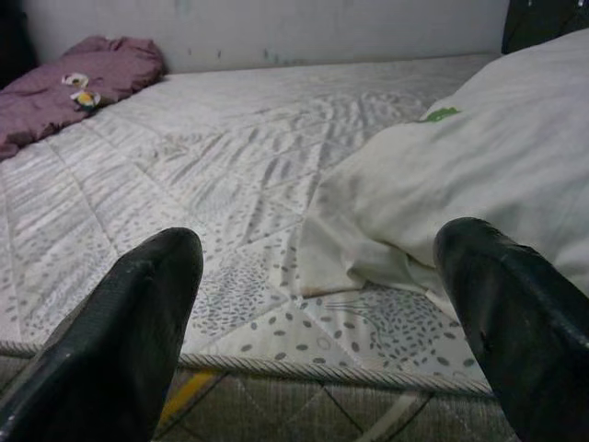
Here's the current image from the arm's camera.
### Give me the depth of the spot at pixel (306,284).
About 33.6 centimetres.

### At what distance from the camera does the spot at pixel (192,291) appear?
About 9.8 centimetres.

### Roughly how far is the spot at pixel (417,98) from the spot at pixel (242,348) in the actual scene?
About 78.0 centimetres.

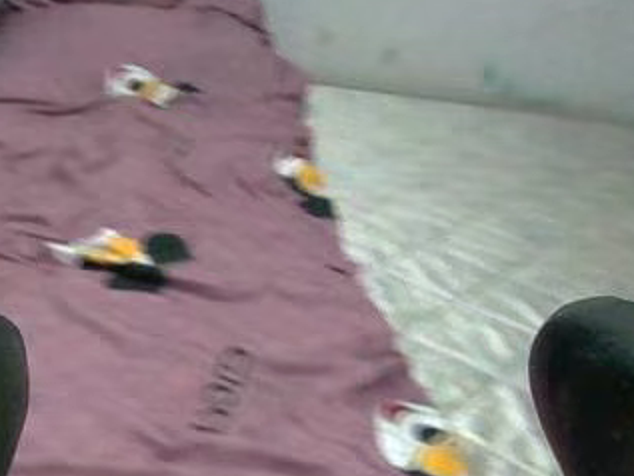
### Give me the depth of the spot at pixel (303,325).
About 66.6 centimetres.

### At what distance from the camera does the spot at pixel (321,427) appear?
About 55.3 centimetres.

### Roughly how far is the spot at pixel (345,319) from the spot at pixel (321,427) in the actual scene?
About 14.4 centimetres.

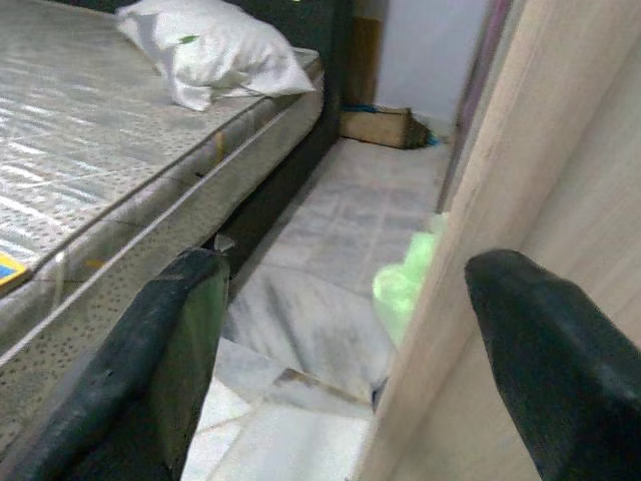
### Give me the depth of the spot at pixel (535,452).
About 7.7 centimetres.

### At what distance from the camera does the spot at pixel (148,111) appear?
About 95.2 centimetres.

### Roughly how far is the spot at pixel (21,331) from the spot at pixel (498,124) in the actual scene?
About 65.7 centimetres.

